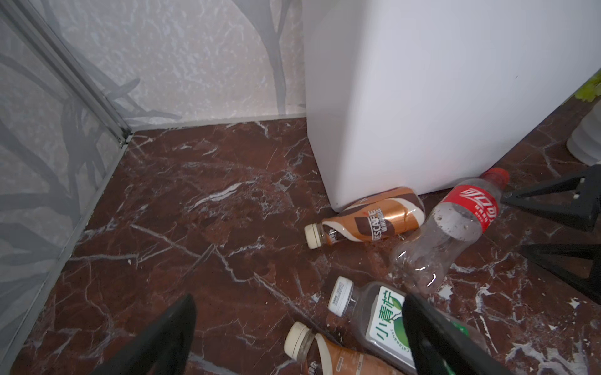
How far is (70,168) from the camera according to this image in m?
0.407

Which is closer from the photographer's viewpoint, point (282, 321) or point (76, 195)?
point (282, 321)

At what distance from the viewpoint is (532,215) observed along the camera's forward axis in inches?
13.23

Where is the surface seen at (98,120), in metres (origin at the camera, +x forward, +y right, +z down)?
(0.467, -0.446, -0.138)

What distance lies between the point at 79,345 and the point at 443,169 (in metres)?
0.522

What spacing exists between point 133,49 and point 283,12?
289 mm

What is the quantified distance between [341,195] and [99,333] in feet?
1.164

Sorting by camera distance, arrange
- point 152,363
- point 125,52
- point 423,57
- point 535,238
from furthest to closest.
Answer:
point 125,52 → point 535,238 → point 423,57 → point 152,363

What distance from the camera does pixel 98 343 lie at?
0.261 m

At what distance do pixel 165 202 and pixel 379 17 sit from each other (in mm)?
396

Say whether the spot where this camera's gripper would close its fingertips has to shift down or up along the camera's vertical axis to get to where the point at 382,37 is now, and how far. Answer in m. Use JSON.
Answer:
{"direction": "up", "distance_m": 0.145}

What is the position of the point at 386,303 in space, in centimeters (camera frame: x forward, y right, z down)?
(23.6, 9.8, 12.3)

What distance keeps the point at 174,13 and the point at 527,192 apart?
1.854 ft

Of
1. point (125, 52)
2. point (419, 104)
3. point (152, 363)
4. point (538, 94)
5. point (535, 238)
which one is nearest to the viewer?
point (152, 363)

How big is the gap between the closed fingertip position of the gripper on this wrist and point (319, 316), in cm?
20.6

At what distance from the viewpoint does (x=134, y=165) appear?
0.424 meters

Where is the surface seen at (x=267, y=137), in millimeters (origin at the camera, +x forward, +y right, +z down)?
(457, -68, -100)

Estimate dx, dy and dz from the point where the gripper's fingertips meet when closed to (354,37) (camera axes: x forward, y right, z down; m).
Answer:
(0.061, 0.041, -0.154)

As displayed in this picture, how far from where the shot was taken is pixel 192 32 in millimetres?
385

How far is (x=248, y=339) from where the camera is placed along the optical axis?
0.258m

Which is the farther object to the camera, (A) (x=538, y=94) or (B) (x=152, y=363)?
(A) (x=538, y=94)

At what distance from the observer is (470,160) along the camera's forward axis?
0.298 metres

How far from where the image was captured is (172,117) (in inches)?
20.06

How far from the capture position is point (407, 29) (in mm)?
141

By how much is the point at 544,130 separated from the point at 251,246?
0.631m

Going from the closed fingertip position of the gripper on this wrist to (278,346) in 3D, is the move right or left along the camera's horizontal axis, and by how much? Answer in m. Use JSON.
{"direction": "left", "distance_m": 0.024}

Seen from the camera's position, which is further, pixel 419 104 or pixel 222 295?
pixel 222 295
